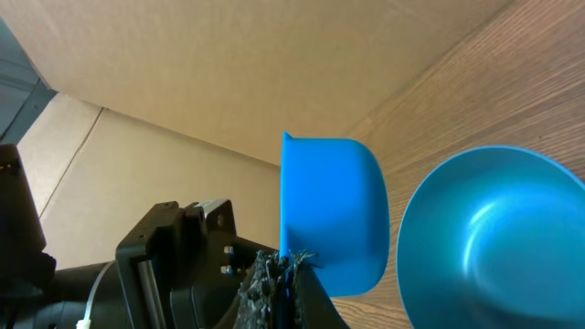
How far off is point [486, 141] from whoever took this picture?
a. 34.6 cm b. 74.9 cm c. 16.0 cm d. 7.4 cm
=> a
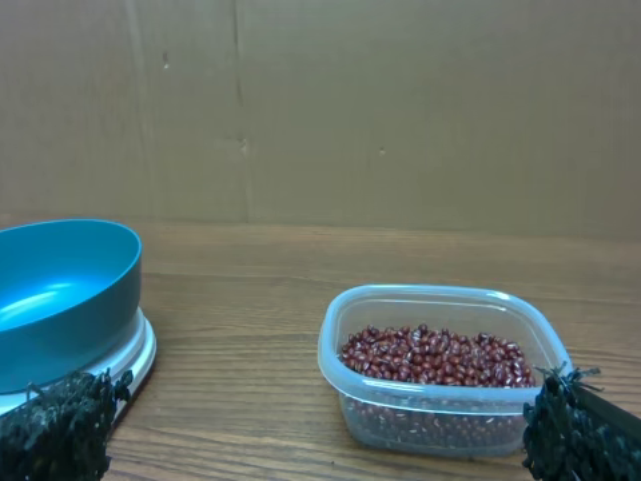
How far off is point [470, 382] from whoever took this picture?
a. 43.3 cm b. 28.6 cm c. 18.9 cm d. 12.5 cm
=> b
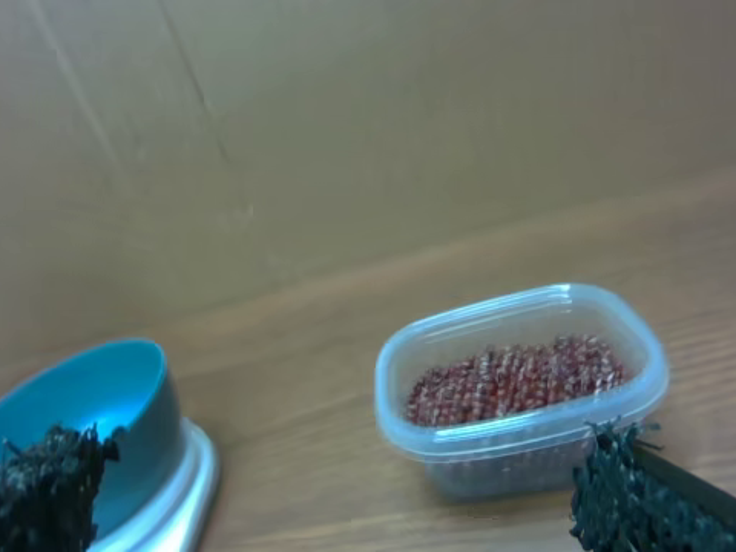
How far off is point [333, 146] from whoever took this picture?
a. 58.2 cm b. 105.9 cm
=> a
